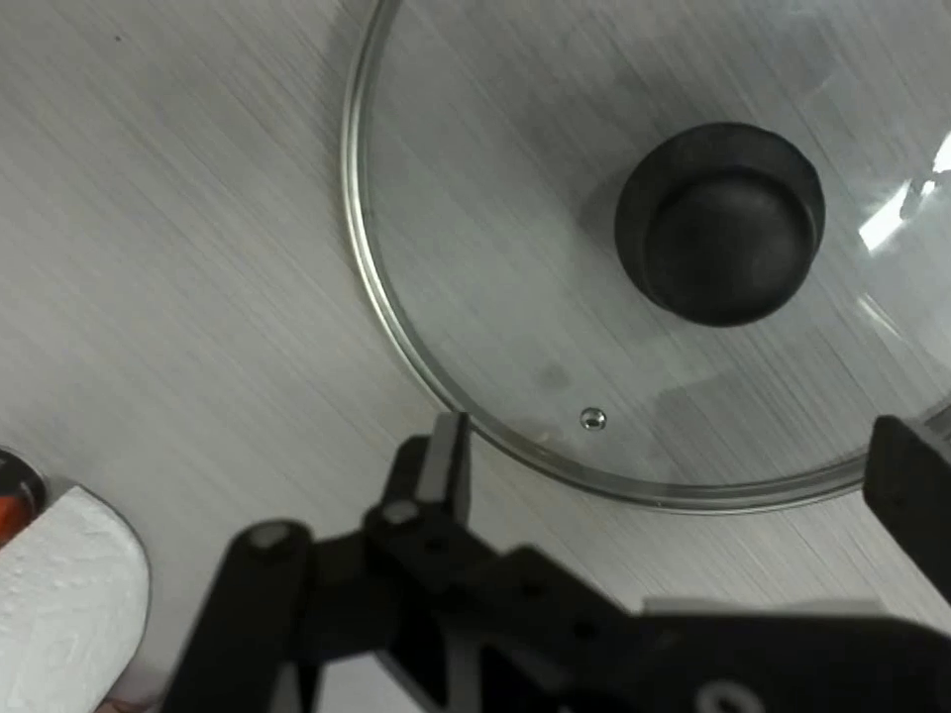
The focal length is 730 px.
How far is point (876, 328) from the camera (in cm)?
25.6
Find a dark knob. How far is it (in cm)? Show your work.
Position in the image: (719, 209)
Endpoints: (622, 190), (815, 254)
Apparent size = √((815 - 622)² + (254 - 190)²) = 203 px
Physical size ≈ 5.6 cm
Depth = focal length · physical size / apparent size = 730 · 5.6 / 203 = 20.1 cm
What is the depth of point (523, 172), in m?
0.249
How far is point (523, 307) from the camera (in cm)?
27.2
